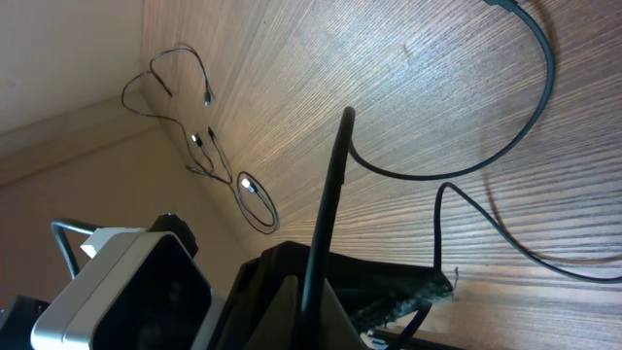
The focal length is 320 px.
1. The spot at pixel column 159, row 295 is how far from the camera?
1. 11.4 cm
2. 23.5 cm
1
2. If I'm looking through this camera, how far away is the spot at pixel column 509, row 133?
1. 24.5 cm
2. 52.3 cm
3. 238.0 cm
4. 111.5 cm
1
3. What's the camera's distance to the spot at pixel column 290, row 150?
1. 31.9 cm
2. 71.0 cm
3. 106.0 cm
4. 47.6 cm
4
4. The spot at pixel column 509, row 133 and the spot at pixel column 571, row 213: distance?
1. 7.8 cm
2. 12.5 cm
1
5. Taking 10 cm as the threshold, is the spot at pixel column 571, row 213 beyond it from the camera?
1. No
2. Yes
2
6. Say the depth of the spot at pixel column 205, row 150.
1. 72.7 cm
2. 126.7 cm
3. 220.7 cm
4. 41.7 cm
1
